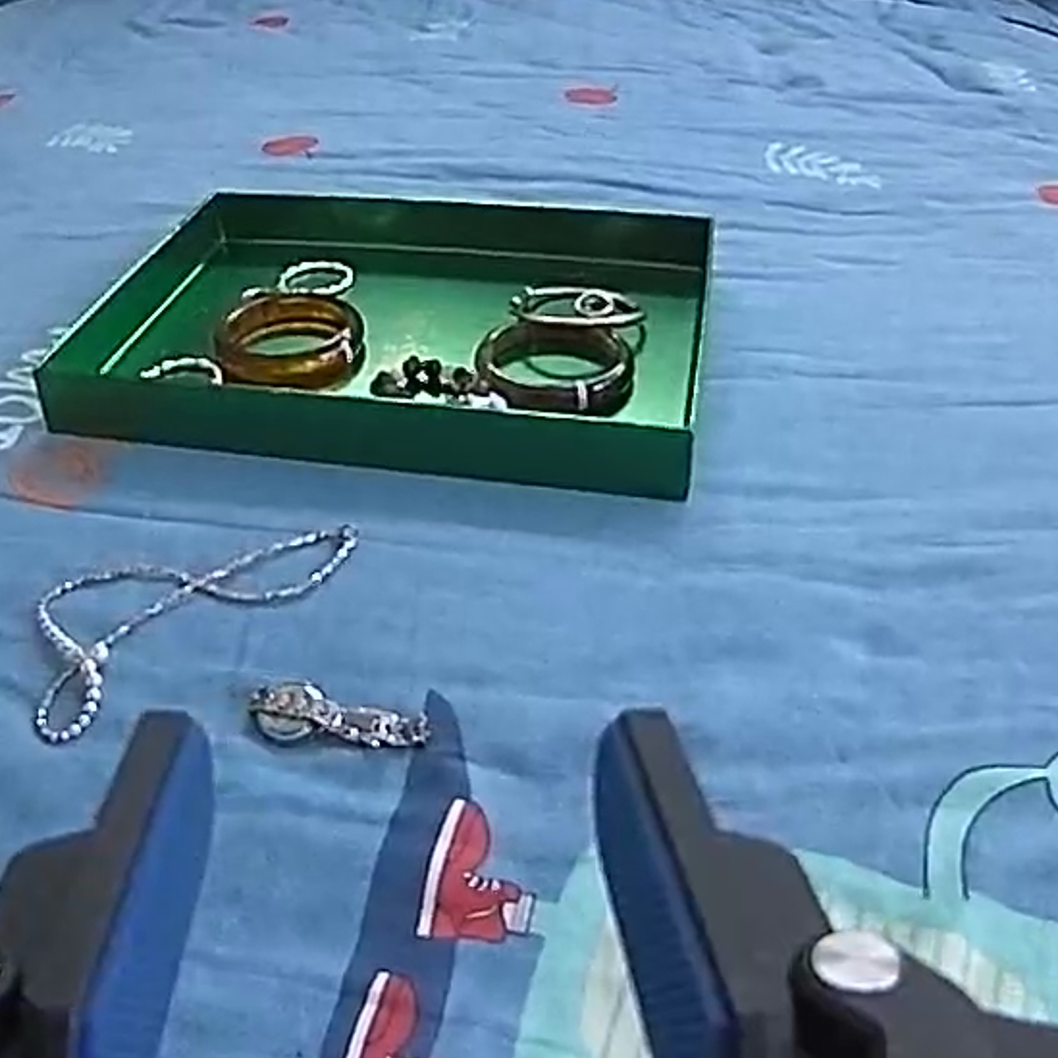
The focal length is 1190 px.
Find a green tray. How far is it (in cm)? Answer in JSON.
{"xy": [363, 451], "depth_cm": 50.5}
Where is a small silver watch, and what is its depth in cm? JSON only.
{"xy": [336, 717], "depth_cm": 38.5}
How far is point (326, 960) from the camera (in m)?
0.314
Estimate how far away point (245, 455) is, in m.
0.523
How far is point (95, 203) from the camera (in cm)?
79.8
